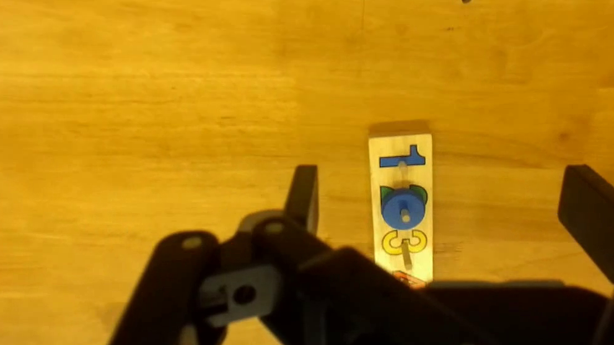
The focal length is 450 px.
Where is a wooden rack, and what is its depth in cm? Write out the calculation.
Pixel: (419, 176)
Edges: (371, 205), (432, 203)
Size in pixels = √((432 - 371)² + (205 - 203)²) = 61 px
True size ≈ 5.4 cm
Depth = focal length · true size / size in pixels = 450 · 5.4 / 61 = 39.8 cm
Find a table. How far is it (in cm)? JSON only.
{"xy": [149, 111], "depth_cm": 37.5}
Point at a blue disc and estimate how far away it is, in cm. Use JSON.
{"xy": [399, 204], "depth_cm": 39.2}
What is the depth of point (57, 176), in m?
0.39
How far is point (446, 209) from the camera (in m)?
0.42
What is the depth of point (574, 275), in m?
0.45
